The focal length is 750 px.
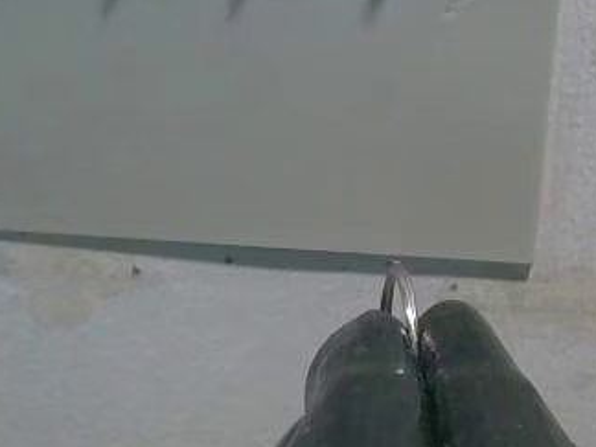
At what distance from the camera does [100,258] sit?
0.402m

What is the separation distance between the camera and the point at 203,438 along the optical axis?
0.414m

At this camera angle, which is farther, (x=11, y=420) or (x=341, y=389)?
(x=11, y=420)

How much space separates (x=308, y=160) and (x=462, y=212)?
77 mm

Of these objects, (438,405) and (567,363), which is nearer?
(438,405)

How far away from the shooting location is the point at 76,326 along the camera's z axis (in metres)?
0.416

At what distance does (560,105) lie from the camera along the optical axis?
325mm

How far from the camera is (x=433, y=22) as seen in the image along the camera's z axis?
0.329m

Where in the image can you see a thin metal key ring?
(400, 286)

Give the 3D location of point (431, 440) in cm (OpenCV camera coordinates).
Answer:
(1.3, 2.1, 7.0)

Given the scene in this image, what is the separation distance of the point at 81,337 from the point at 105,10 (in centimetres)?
17.4

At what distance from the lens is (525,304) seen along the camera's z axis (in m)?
0.351

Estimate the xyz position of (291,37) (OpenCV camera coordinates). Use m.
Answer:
(-0.002, -0.083, 0.345)

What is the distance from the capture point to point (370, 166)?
350 millimetres

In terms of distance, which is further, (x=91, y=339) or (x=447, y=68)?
(x=91, y=339)

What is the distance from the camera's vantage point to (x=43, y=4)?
1.224ft

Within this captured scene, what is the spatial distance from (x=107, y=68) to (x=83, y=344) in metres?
0.151

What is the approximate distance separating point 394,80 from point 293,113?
0.162 feet
